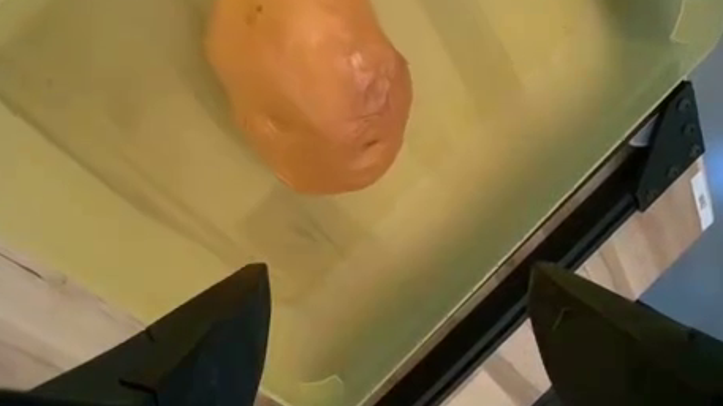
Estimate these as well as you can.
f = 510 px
In this image, the depth of the point at (x=168, y=59) is roughly 19.0 cm.
The distance separating the orange at pixel (x=309, y=68) and the point at (x=171, y=215) is roughly 9.8 cm.
Of the orange at pixel (x=309, y=68) and the point at (x=171, y=215), the one with the larger depth is the point at (x=171, y=215).
From where the picture was taken, the point at (x=651, y=375) is about 6.9 cm away.
The point at (x=296, y=101) and the point at (x=168, y=59) are 6.4 cm apart.
The camera sees the point at (x=272, y=41) at a depth of 15.2 cm.
Taking the point at (x=655, y=190) as the reference, the point at (x=698, y=226) is farther away by 8.8 cm.
